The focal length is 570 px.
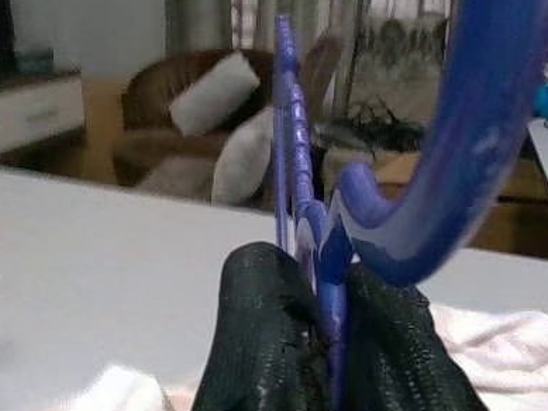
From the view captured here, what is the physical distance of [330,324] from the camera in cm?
8.0

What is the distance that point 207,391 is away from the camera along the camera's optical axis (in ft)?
0.213

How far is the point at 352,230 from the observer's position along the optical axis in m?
0.067

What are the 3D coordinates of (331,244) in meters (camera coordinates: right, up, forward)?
(0.008, -0.005, 0.079)

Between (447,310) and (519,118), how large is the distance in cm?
41.3

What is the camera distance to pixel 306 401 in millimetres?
61

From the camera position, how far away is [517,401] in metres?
0.359

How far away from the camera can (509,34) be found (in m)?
0.044

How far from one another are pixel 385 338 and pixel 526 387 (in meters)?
0.363

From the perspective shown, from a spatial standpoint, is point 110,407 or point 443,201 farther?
point 110,407

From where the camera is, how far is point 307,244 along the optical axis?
3.81 inches

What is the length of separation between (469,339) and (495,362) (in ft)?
0.073

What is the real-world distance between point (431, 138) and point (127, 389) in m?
0.315

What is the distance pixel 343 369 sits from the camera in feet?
0.241

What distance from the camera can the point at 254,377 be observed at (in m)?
0.062

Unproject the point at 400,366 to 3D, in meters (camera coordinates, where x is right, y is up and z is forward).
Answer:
(0.015, -0.019, 0.066)

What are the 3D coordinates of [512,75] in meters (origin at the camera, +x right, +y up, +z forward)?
(0.019, 0.010, 0.045)

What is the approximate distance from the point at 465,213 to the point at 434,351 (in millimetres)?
24

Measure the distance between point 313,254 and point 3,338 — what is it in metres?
0.471
